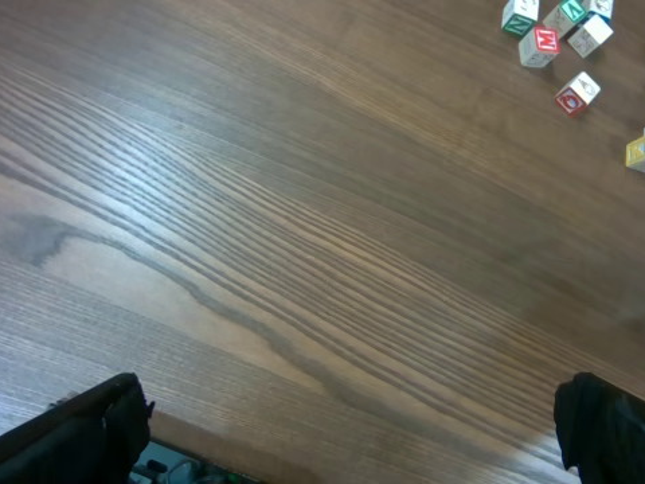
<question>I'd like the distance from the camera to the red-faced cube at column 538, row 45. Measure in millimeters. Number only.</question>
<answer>482</answer>
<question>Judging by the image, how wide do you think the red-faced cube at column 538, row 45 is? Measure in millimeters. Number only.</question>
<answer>43</answer>
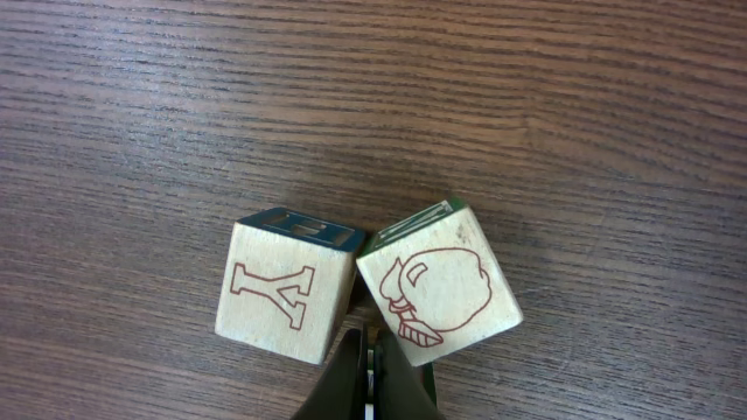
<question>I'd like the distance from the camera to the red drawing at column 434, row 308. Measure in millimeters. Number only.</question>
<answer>87</answer>
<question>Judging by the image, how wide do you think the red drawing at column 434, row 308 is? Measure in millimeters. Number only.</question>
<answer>23</answer>
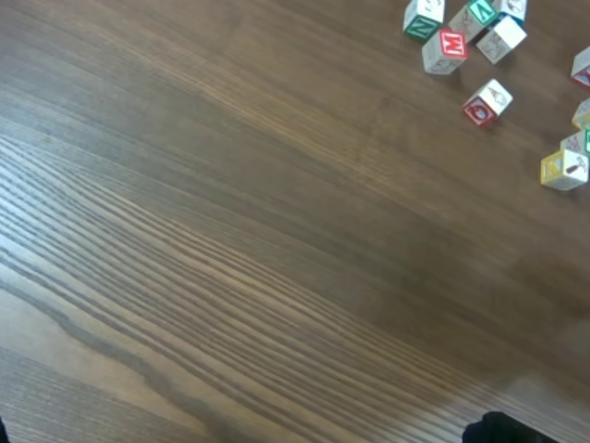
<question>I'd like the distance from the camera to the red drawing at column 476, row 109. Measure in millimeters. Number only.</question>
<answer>494</answer>
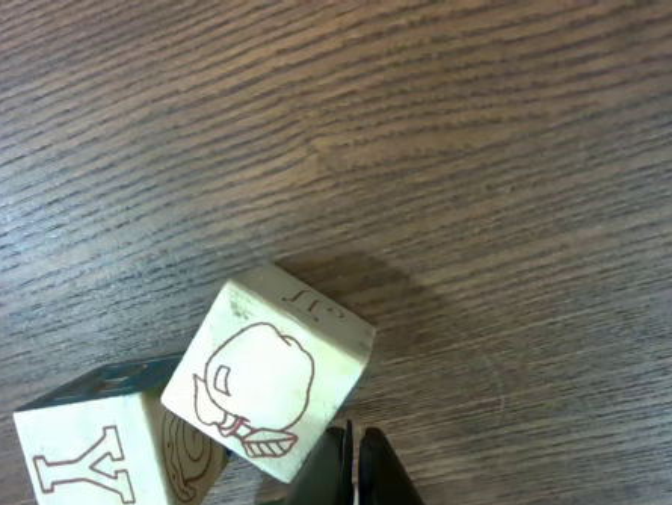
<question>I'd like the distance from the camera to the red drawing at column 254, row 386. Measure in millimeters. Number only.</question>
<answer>90</answer>
